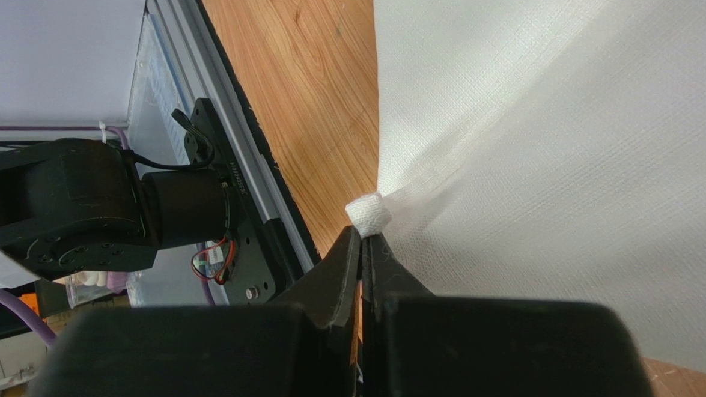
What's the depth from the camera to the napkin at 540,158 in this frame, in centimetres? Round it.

The napkin at 540,158 sits about 14 centimetres away.

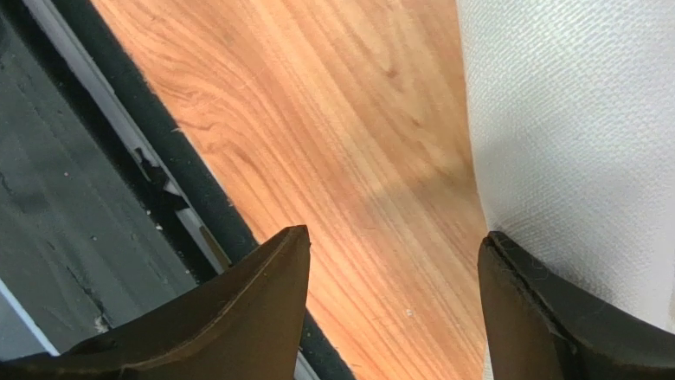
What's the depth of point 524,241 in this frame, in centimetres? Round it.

Point 524,241 sits about 13 centimetres away.

